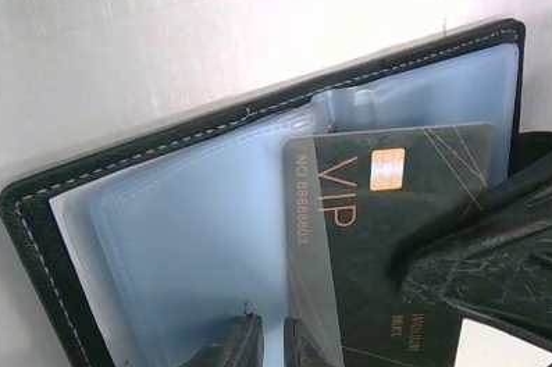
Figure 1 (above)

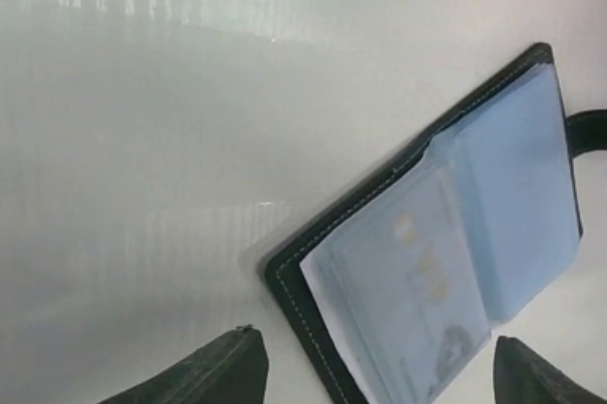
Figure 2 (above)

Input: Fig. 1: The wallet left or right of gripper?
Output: left
